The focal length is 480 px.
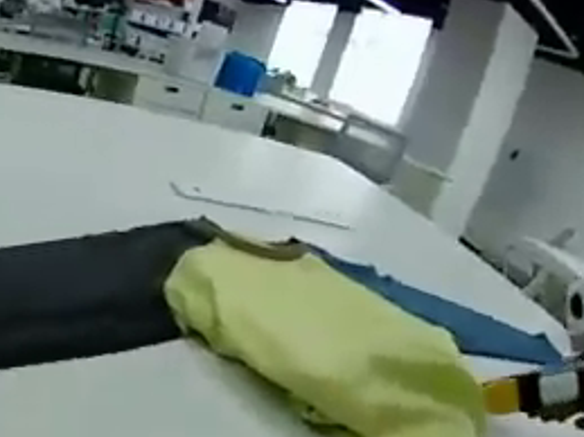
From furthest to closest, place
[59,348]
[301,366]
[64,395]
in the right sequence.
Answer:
1. [301,366]
2. [59,348]
3. [64,395]

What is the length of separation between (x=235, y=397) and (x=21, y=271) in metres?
0.174

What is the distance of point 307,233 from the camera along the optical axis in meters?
0.644

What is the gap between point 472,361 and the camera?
19.16 inches

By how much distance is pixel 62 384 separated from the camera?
0.222 metres

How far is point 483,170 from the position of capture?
484.3 centimetres

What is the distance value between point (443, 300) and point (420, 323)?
164 millimetres

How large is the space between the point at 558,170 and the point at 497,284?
476.5cm

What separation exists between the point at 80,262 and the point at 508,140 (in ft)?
18.901

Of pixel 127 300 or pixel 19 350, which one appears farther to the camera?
pixel 127 300

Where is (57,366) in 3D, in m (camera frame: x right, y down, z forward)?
(-0.128, 0.081, 0.232)

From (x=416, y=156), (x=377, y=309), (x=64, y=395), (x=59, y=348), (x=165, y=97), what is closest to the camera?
(x=64, y=395)

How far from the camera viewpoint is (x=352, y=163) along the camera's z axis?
3.115 m

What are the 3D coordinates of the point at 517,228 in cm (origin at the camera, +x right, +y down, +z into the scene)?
(261.2, 1.5, 507.0)

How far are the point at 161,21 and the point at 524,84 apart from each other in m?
4.562

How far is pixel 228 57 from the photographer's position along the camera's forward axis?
2.773 meters

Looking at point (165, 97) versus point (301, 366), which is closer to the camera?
point (301, 366)

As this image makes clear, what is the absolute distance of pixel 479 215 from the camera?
17.840 ft

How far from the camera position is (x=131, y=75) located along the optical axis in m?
2.411

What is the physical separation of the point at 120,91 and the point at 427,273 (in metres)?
2.246

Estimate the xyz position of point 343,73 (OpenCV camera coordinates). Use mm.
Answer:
(793, -2024, 6486)

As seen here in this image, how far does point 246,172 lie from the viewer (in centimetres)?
83.8

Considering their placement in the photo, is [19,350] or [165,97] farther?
[165,97]
